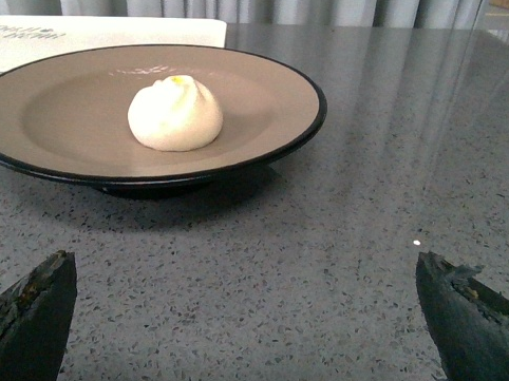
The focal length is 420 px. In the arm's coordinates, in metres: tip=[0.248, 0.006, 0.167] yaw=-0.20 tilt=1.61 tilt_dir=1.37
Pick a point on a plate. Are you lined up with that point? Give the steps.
Plate: at (48, 119)
Going straight down, the gripper lands: below the picture
Gap right in the picture ≈ -0.112 m
Gap up in the picture ≈ 0.183 m
Picture right, in the arm's axes = (cos(yaw), sin(yaw)) = (cos(-0.20), sin(-0.20)) = (0.980, -0.199)
Picture up, in the arm's axes = (-sin(yaw), cos(yaw)) = (0.199, 0.980)
Move = gap right · picture right + gap up · picture up = -0.112 · (0.980, -0.199) + 0.183 · (0.199, 0.980) = (-0.073, 0.202) m
New position = tip + move = (0.248, 0.006) + (-0.073, 0.202) = (0.175, 0.208) m
Distance to move = √((-0.073)² + 0.202²) = 0.215 m
Lined up (within 0.02 m)? 0.215 ≥ 0.02, so no
